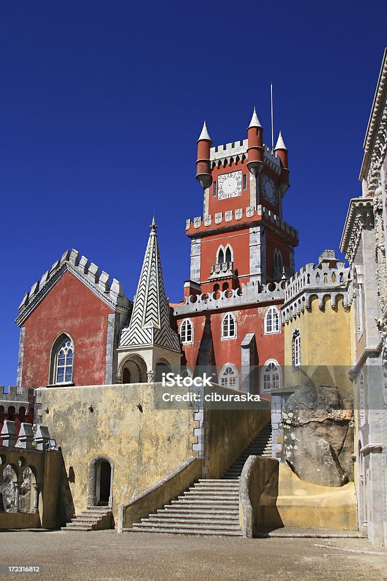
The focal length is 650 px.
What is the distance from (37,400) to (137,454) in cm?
552

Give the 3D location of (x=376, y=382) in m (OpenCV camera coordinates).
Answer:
(5.03, 2.51, 17.84)

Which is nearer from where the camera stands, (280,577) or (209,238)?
(280,577)

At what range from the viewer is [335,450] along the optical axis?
2244 centimetres

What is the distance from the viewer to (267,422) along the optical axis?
91.1ft

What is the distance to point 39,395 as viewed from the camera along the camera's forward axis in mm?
26453

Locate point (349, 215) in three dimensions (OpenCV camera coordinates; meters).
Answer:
(4.71, -2.27, 19.64)

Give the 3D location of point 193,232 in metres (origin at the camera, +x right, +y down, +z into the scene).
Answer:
(0.00, -3.88, 43.44)

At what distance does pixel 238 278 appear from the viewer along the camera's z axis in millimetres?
40375

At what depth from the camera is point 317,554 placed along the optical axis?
1486 cm

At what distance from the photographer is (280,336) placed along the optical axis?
3119 centimetres

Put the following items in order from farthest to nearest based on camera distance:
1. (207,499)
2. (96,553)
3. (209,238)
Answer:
(209,238)
(207,499)
(96,553)

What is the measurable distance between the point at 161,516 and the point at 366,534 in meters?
6.04

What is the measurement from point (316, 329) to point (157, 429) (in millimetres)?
7782

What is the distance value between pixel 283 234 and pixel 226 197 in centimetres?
468

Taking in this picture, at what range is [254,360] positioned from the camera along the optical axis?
3178 cm

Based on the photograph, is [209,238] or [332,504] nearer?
[332,504]

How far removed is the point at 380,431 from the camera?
17.3 metres

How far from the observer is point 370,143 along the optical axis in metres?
18.3

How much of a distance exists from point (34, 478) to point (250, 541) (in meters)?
10.2

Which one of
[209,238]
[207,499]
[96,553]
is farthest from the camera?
[209,238]

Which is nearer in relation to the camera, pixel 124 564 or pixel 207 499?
pixel 124 564

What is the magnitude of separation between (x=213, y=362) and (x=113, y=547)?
18.3 metres
